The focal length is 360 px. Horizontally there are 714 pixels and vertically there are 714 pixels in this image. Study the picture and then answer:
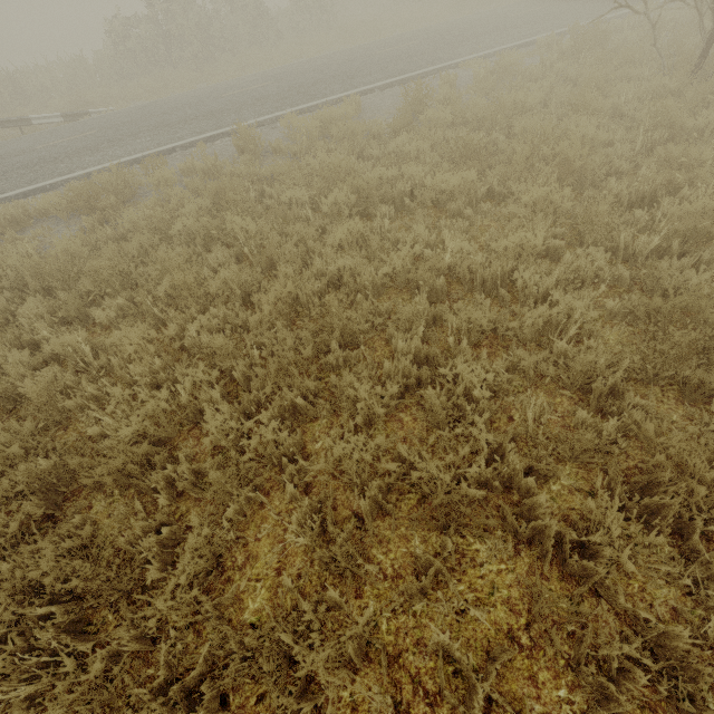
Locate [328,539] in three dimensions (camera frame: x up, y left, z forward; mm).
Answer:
(-1384, 216, 2709)

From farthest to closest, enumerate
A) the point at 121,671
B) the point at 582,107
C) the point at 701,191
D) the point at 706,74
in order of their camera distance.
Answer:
1. the point at 706,74
2. the point at 582,107
3. the point at 701,191
4. the point at 121,671

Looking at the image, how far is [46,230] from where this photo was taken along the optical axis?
23.5 ft

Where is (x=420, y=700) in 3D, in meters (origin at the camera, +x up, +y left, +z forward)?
(-1.98, -0.36, 2.06)

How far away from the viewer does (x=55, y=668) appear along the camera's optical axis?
2.22 metres

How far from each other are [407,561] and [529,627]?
803 millimetres

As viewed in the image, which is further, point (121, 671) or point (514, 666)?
point (121, 671)

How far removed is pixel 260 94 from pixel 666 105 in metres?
10.7

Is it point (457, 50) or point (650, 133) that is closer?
point (650, 133)

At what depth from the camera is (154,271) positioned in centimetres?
498

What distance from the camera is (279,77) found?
1266cm

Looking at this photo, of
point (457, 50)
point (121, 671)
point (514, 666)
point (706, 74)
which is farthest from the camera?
point (457, 50)

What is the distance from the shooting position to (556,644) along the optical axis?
1.87 meters

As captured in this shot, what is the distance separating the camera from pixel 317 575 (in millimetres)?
2561

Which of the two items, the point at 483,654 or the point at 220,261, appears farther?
the point at 220,261

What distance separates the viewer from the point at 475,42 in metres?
11.9

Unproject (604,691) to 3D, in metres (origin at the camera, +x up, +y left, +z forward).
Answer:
(-1.76, -1.30, 1.88)

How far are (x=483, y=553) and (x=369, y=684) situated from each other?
106cm

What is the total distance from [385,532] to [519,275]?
298 cm

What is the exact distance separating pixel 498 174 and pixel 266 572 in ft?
20.2

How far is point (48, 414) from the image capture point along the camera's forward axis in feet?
11.9

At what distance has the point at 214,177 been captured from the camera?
7711 mm

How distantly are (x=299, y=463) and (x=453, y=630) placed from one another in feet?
5.05
